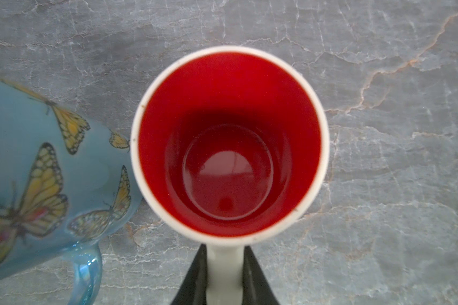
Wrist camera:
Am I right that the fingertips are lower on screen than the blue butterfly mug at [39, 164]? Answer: yes
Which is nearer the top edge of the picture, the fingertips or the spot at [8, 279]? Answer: the fingertips
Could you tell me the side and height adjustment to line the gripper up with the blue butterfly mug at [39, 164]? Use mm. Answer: 72 left; 51 up
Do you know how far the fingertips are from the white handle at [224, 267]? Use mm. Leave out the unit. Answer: 15
